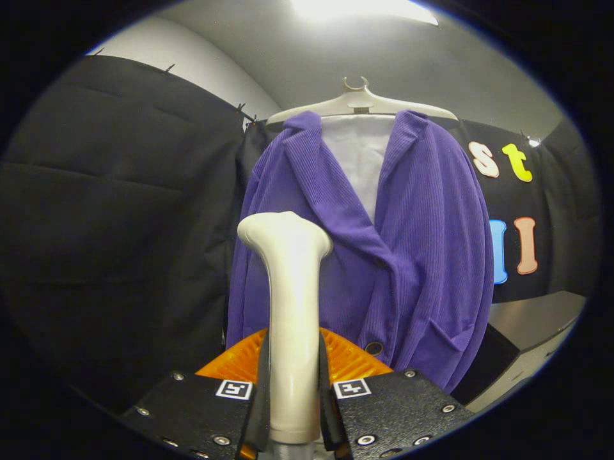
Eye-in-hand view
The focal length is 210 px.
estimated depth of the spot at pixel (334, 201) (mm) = 252
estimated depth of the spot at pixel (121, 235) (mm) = 454
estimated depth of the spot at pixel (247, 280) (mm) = 276
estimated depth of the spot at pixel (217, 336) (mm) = 676
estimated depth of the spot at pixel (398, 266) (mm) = 214
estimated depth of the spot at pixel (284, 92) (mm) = 2006
